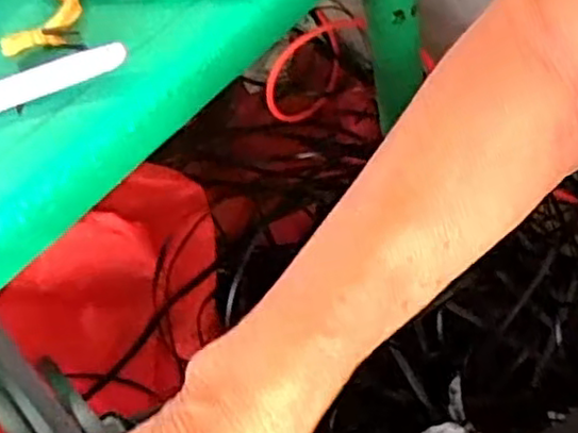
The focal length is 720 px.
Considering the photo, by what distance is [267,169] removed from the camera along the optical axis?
99.1 cm

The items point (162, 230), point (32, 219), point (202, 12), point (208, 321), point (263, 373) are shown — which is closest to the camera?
point (263, 373)

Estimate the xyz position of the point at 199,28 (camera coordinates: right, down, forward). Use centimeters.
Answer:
(-5.5, -11.9, 47.1)

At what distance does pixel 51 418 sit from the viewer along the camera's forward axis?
362 mm

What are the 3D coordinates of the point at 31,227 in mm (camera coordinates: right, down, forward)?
(-137, 6, 421)

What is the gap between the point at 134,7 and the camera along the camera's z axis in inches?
19.13

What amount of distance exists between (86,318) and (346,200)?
0.514 meters

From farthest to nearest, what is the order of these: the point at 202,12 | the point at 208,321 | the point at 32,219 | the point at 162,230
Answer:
the point at 162,230 > the point at 208,321 > the point at 202,12 > the point at 32,219

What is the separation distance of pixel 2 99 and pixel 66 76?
37 millimetres

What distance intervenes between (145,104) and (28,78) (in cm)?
6.5

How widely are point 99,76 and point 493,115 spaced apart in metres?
0.250

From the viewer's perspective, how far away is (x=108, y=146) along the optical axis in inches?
17.13

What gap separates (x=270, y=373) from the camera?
0.262m

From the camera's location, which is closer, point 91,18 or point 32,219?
point 32,219

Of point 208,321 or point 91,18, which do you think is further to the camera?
point 208,321

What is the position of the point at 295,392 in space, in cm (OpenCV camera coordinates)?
(0.3, 6.1, 25.7)

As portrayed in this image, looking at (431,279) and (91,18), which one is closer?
(431,279)

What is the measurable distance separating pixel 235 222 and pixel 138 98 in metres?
0.510

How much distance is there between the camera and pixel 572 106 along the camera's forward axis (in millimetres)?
287

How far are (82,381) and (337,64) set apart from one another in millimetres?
601

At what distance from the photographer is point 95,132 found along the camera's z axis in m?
0.435

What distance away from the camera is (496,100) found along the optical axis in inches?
11.21

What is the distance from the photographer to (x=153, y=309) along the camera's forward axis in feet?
2.645
